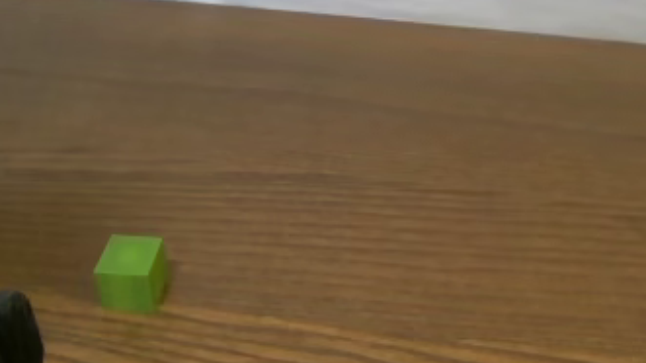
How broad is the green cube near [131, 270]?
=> 3.4 centimeters
